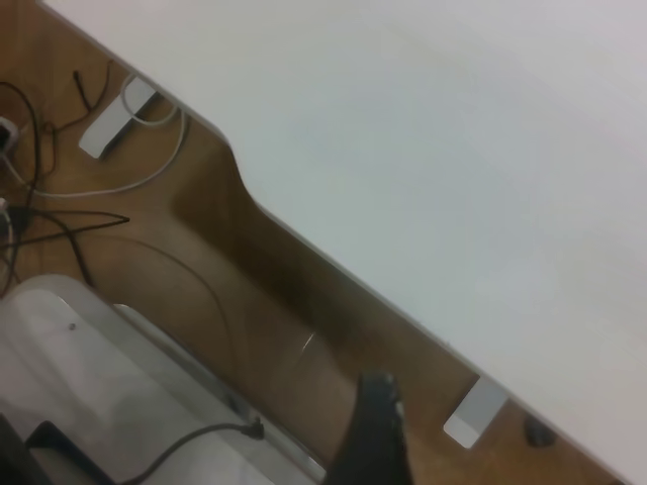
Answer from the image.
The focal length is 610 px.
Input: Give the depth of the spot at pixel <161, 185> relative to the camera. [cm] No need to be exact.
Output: It's about 50 centimetres away.
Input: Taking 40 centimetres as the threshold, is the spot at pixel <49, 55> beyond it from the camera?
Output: yes
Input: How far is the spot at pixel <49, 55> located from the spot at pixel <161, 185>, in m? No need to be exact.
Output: They're about 0.14 metres apart.
